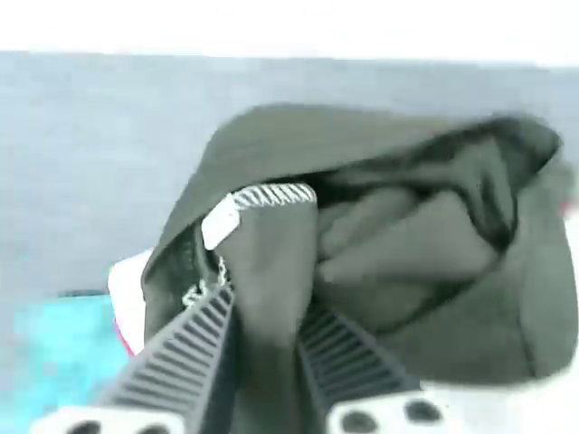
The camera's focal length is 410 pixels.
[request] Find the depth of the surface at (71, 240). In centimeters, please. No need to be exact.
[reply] 30
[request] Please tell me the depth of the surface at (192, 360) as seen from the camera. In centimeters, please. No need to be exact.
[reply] 9
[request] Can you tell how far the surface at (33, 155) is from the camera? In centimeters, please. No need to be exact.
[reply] 31
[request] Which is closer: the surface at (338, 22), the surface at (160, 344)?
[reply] surface at (160, 344)
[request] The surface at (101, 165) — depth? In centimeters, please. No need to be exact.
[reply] 30
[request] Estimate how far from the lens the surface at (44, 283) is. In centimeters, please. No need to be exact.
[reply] 29
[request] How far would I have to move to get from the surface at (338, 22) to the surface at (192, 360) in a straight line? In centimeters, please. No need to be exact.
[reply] 30
